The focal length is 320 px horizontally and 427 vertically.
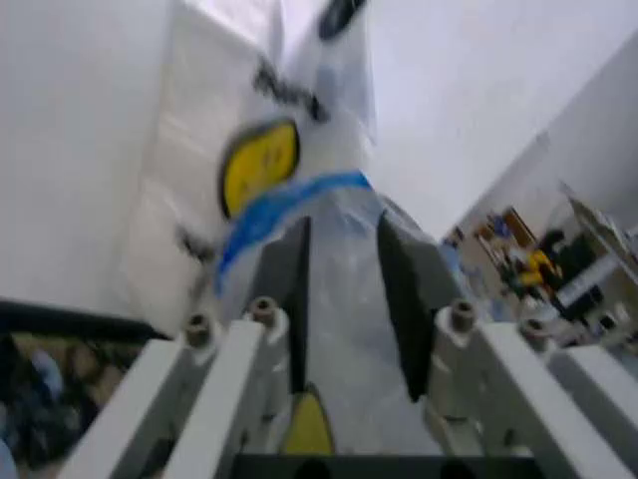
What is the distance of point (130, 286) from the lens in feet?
1.27

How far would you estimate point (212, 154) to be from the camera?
34.8 centimetres

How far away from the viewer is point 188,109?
0.34 m

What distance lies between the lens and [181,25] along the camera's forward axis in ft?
1.05

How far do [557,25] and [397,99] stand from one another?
273 millimetres

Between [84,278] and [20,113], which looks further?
[84,278]

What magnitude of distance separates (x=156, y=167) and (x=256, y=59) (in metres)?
0.15

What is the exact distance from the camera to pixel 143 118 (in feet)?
1.20

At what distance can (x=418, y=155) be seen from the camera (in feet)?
1.83

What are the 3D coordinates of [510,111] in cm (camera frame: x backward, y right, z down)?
(-57.4, 34.8, -17.5)

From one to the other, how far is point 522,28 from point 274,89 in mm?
399

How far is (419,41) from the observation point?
1.419 feet

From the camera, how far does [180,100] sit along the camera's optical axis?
1.124 feet

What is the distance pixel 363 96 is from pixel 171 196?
0.843ft

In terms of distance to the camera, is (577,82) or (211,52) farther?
(577,82)

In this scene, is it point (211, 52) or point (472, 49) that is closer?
point (211, 52)

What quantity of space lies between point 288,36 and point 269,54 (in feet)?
0.08

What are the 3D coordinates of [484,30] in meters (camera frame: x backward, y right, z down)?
(-0.456, 0.240, -0.226)

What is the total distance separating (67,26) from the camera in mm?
297

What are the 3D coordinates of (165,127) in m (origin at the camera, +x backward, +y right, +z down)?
(-0.352, -0.167, -0.094)

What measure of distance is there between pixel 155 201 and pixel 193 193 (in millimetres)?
51
